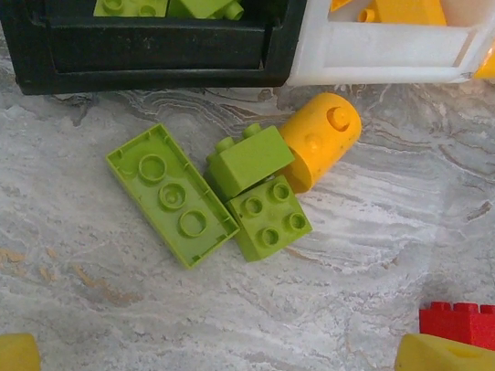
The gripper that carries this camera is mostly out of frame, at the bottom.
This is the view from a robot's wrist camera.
[request] What move in the plane perpendicular to the gripper's axis makes the tool tip face the white bin at column 381, row 50 head-on? A rough figure will do. Reply in plain English.
[reply] Needs 8 centimetres to the right and 7 centimetres up to point at the white bin at column 381, row 50.
[request] What's the left-right, up-down, front-back correction to get the jaws on the black bin at column 143, row 55? A rough figure will do. Reply in plain English.
[reply] 3 centimetres to the left, 7 centimetres up and 10 centimetres forward in the gripper frame.
[request] Side of the red brick at column 463, row 322 with respect to the end effector: left or right? Tell me briefly.
[reply] Right, as far as I can tell.
[request] On which side, left or right, of the fingers is the flat lime green brick at column 173, row 195? Tell me briefly.
[reply] From what I can see, left.
[request] How far forward along the approach axis does the red brick at column 463, row 322 sit relative to the gripper's fingertips? A rough figure will do. Tell me briefly.
[reply] Approximately 7 centimetres.
[request] Along the approach axis only, how far from the fingertips to the white bin at column 381, row 50? A rough figure will do. Tell me briefly.
[reply] The white bin at column 381, row 50 is 13 centimetres ahead.
[request] What advance is still needed to bring the fingertips level with the flat lime green brick at column 173, row 195? A rough figure will do. Tell me briefly.
[reply] Estimated 9 centimetres.
